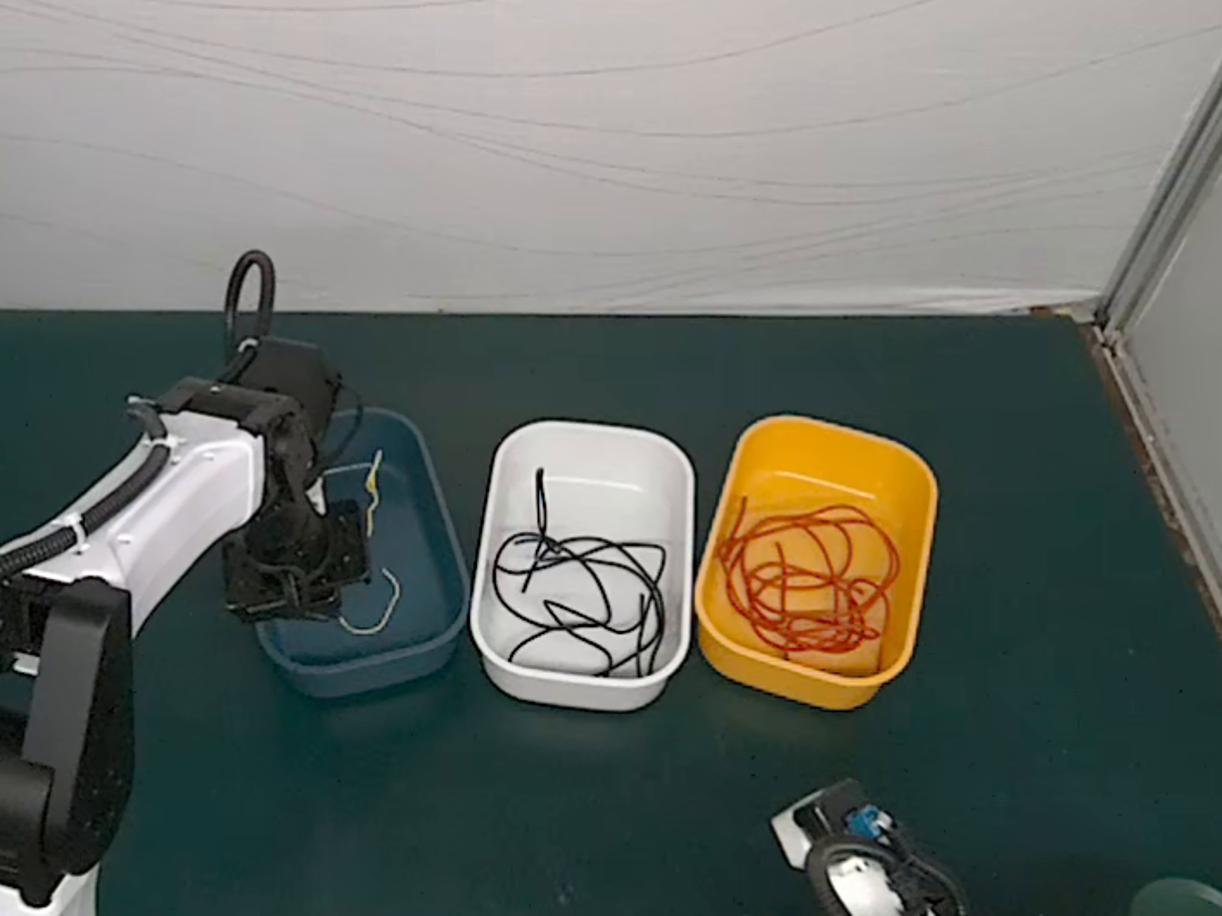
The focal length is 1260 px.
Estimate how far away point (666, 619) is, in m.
1.015
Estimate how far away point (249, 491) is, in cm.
69.9
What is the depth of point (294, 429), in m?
0.723
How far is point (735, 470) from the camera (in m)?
1.042
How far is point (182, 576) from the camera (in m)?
0.642
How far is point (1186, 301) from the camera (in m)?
1.200
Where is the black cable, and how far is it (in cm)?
(600, 600), 102.9 cm
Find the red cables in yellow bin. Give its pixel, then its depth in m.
(818, 578), 1.044 m
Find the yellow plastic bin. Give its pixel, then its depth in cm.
(813, 576), 104.5 cm
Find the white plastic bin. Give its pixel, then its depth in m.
(588, 533), 1.064 m
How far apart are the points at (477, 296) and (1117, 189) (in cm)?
60.3
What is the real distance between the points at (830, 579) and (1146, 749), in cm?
26.2
